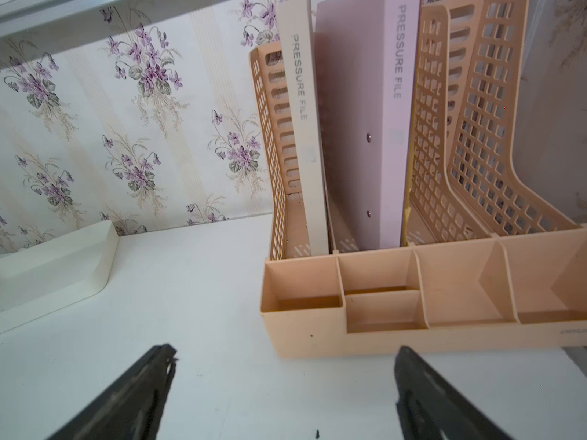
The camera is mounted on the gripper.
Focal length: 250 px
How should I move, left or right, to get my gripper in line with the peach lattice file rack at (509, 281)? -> right
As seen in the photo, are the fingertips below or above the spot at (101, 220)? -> below
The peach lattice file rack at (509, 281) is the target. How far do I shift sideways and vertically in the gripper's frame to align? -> right by 223 mm; down by 69 mm
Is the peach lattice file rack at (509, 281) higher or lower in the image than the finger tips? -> higher
